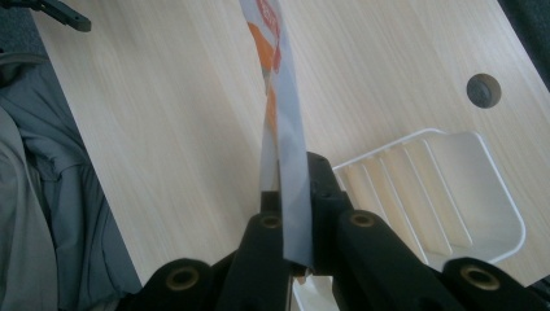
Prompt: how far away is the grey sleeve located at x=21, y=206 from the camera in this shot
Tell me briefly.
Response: Estimated at 14 in.

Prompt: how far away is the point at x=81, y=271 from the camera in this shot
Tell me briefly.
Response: Estimated at 16 in.

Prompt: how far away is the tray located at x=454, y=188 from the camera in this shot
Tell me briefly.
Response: Estimated at 13 in.

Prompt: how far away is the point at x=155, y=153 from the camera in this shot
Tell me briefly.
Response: Estimated at 14 in.

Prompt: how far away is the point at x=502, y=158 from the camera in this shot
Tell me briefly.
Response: Estimated at 15 in.

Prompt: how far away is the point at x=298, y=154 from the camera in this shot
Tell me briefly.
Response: Estimated at 3 in.

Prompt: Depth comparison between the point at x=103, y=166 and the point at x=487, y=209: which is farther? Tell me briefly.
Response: The point at x=103, y=166 is the farther one.

